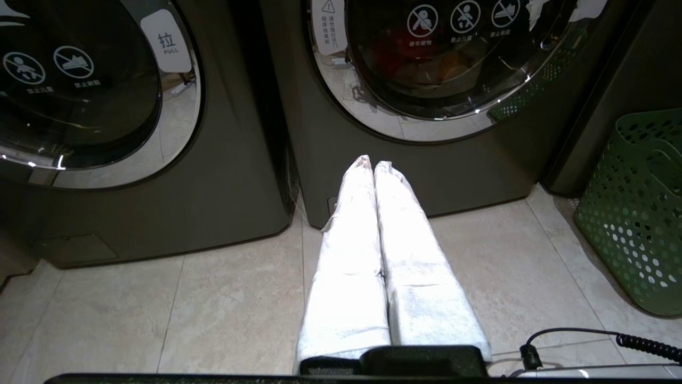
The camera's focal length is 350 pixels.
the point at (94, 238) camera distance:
91.8 cm
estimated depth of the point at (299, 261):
97.5 cm
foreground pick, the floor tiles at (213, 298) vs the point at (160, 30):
the point at (160, 30)
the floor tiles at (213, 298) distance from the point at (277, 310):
18.3 cm
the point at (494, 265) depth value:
90.6 cm
